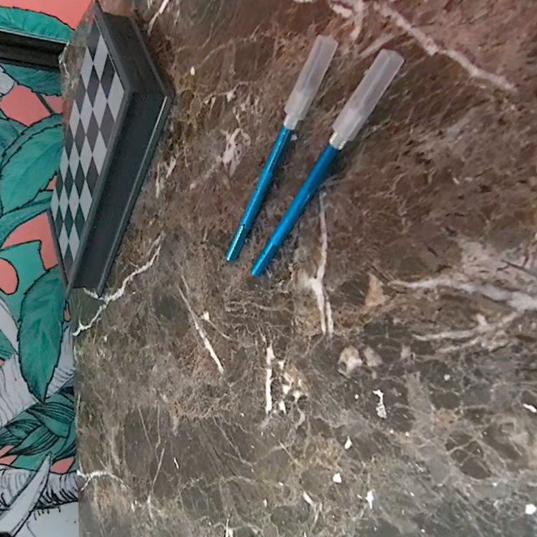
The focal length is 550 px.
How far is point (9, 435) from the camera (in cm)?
70.3
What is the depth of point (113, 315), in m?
0.570
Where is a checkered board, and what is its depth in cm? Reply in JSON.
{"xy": [119, 100], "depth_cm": 44.3}
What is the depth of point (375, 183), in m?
0.260
